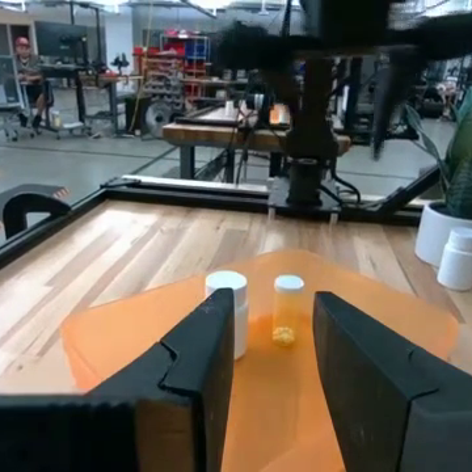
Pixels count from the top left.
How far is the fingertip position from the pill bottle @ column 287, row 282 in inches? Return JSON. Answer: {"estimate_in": 11.2}
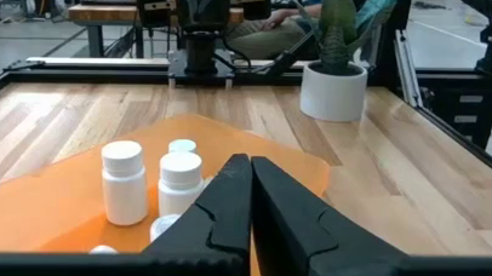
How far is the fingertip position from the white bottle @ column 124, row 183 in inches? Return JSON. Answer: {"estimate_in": 10.6}
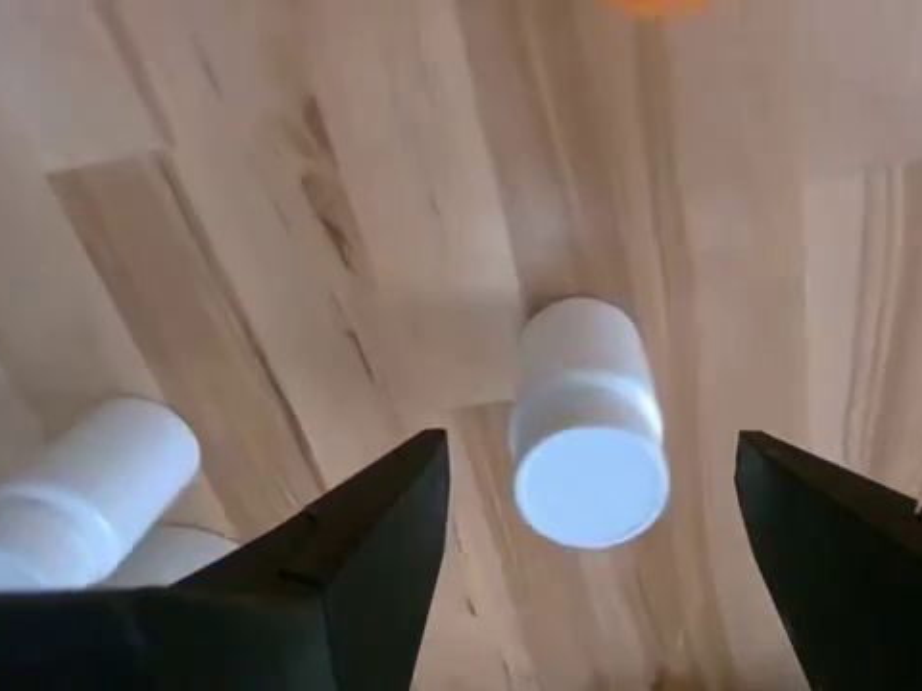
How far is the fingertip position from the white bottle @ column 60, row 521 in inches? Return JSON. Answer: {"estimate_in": 6.3}
